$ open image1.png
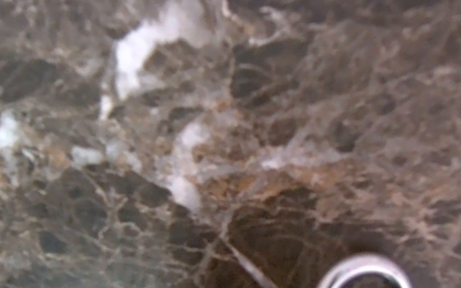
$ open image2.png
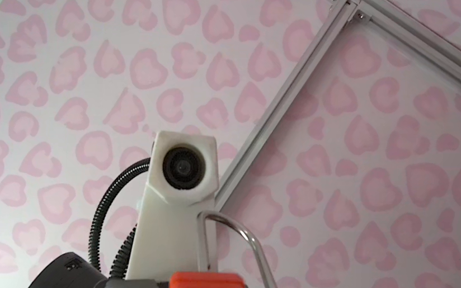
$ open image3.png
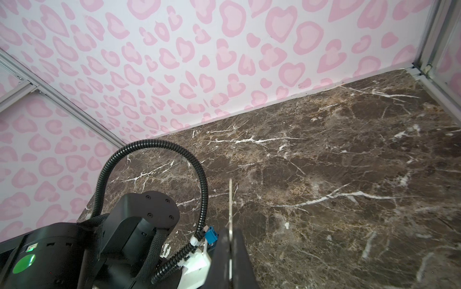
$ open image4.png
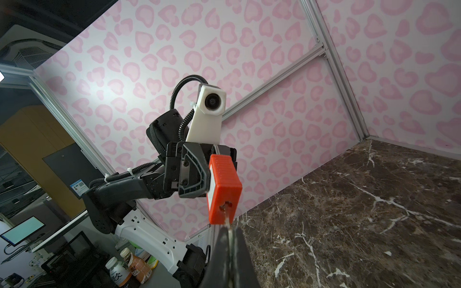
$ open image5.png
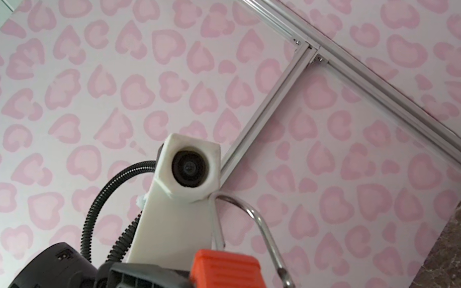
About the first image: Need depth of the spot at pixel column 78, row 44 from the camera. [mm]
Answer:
86
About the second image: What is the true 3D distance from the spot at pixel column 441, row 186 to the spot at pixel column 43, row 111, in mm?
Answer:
727
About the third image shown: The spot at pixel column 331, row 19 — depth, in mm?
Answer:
375
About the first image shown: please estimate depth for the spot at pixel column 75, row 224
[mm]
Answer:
88
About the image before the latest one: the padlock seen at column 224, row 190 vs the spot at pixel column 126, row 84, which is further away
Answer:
spot at pixel column 126, row 84
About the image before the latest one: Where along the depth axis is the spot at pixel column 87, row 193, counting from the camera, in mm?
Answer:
390
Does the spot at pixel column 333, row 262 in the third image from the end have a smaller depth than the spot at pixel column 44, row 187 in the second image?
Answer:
yes
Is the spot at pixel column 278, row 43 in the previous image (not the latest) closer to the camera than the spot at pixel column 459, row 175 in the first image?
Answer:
no
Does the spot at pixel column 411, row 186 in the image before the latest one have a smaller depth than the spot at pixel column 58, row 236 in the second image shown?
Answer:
yes
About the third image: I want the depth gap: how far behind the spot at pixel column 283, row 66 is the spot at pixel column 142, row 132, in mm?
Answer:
336
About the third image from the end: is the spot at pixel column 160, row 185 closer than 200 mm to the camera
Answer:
no
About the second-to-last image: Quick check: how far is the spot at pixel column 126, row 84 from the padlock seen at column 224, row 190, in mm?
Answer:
736
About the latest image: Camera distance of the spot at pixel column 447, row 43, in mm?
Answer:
556
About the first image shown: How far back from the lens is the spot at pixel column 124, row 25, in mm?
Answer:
85
